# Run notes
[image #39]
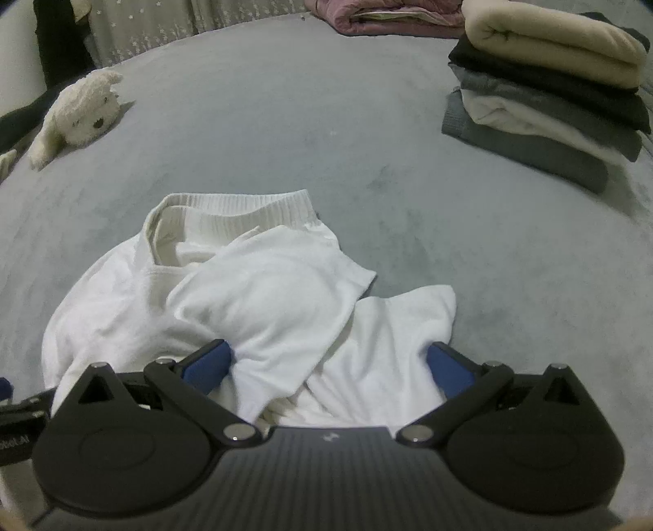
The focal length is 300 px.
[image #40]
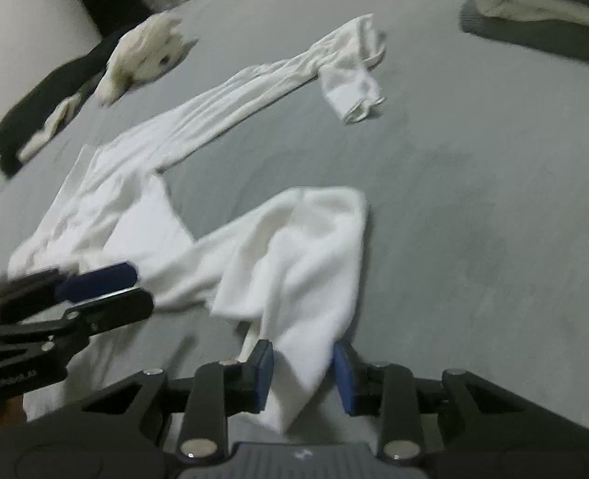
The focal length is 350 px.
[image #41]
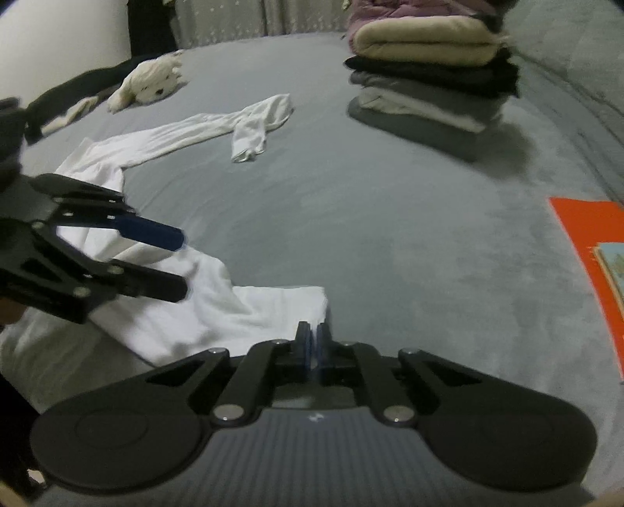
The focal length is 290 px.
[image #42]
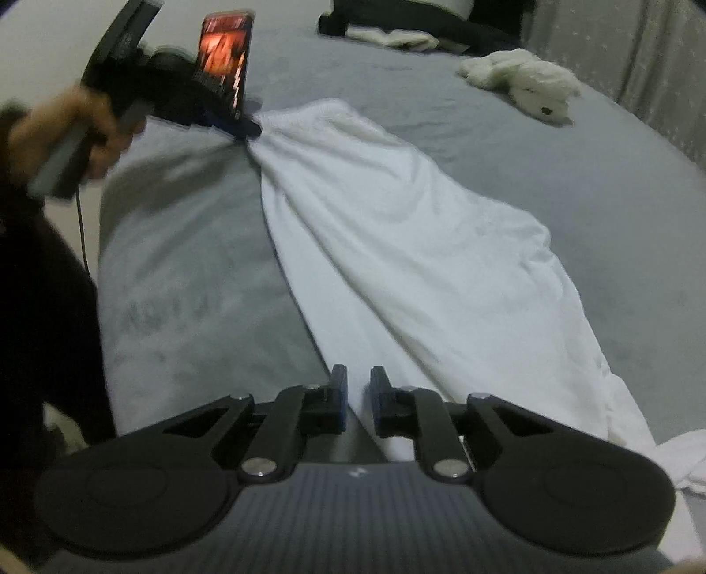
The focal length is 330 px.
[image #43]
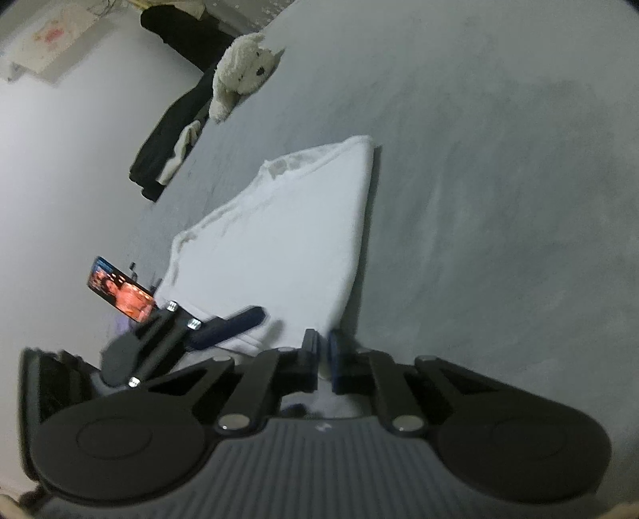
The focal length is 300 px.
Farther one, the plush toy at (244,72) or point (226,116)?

Point (226,116).

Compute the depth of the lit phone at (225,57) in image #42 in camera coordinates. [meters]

About 0.319m.

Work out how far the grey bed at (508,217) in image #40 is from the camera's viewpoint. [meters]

About 0.164m.

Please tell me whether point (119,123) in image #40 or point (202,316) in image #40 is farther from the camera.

Point (119,123) in image #40.

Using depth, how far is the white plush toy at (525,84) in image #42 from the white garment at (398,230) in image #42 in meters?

About 0.487m.

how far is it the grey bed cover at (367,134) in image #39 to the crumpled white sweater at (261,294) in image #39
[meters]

About 0.212m.

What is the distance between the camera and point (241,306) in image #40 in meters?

About 0.171m.

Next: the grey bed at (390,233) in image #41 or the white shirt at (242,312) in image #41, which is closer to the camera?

The white shirt.

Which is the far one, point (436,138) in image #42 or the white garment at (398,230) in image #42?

Point (436,138) in image #42.

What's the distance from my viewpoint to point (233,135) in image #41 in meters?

About 0.371m.

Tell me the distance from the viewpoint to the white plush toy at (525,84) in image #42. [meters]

About 0.452m.

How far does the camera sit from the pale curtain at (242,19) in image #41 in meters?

About 1.746m.

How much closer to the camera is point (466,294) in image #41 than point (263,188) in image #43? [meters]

0.103m.

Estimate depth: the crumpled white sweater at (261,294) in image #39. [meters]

About 0.149m.

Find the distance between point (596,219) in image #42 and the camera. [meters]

About 0.289m.

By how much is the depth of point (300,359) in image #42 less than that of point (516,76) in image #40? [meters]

0.047m.

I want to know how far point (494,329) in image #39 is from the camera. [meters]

About 0.158m.

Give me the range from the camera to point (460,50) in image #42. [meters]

About 0.795m.

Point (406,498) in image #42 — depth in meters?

About 0.046m.

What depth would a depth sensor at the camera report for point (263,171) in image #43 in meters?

About 0.313m.

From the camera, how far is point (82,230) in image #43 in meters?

About 1.394m.

